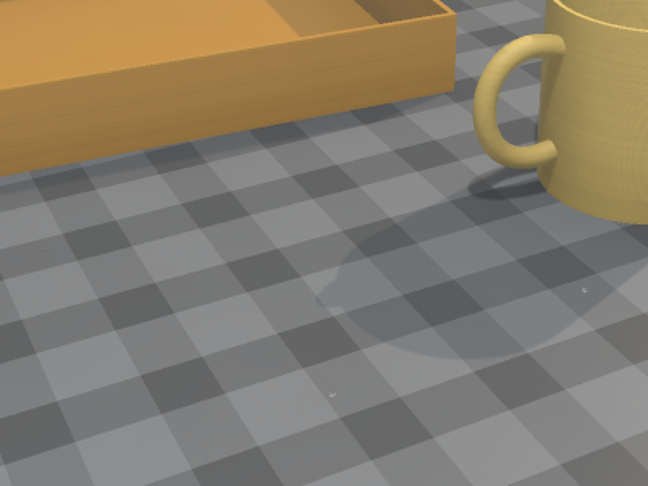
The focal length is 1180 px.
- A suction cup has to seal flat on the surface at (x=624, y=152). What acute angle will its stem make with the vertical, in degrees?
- 89°.
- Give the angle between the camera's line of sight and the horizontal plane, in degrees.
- 33°.
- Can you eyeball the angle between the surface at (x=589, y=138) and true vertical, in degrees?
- 1°.
